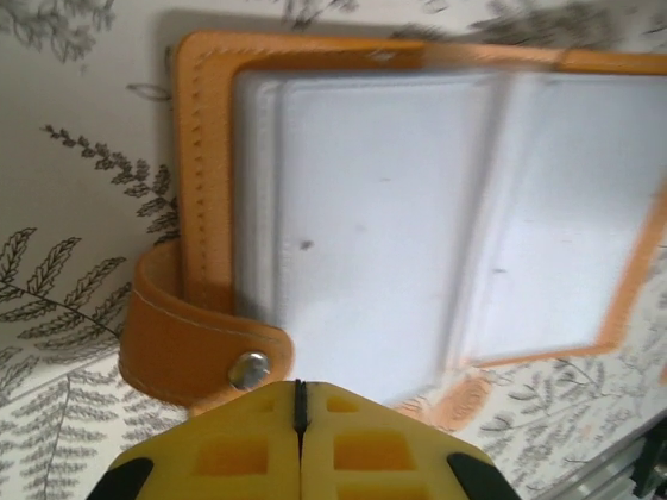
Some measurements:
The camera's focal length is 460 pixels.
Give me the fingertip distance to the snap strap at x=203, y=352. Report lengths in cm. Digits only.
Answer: 2.2
